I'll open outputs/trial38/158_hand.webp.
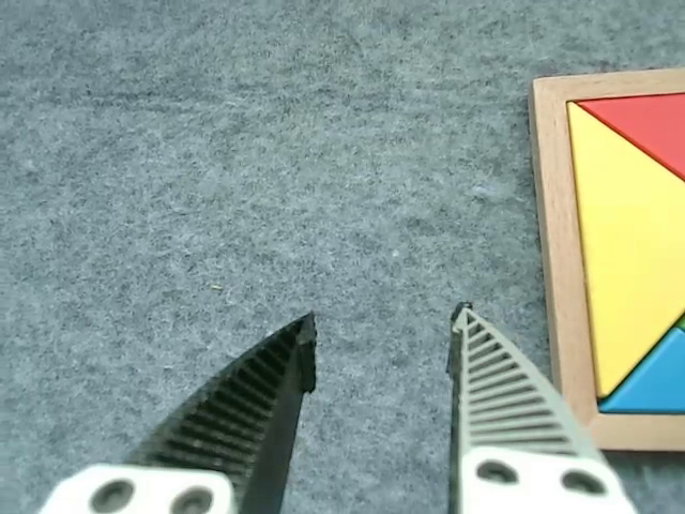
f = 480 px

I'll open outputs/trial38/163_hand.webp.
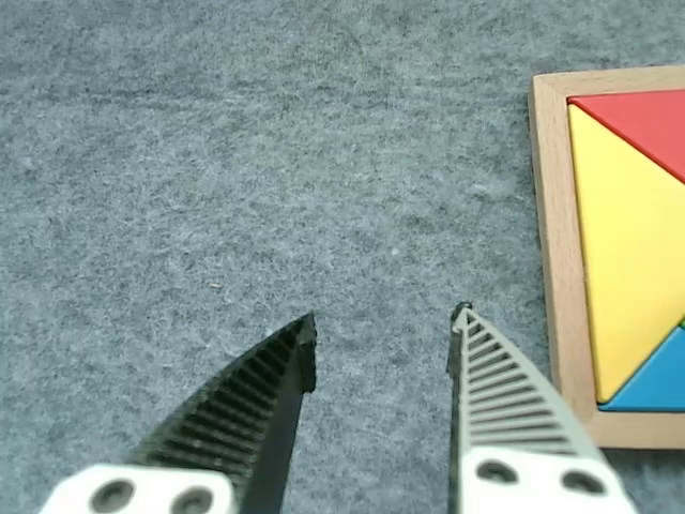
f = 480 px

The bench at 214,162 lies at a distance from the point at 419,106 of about 8.3 cm.
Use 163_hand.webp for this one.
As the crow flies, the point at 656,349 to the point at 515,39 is 12.1 cm.
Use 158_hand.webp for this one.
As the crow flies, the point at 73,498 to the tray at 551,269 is 14.1 cm.
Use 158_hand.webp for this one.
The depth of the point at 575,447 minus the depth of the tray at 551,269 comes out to -8.3 cm.
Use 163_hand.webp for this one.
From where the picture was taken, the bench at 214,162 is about 19.3 cm away.
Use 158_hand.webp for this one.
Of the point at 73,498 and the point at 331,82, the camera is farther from the point at 331,82.
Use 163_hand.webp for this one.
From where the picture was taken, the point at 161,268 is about 18.7 cm away.
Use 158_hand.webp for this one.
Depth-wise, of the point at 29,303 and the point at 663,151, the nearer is the point at 663,151.
